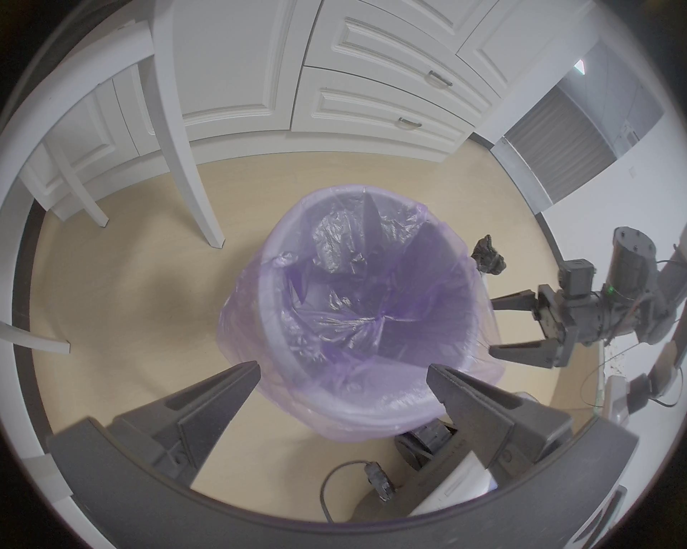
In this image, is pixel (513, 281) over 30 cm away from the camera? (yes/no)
yes
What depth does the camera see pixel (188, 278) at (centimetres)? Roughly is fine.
approx. 30 cm
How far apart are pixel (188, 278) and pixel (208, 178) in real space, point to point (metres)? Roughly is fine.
approx. 0.28 m
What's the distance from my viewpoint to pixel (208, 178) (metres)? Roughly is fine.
approx. 0.39 m
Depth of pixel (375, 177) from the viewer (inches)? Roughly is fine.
approx. 23 in
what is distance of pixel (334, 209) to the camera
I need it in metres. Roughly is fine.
approx. 0.18 m
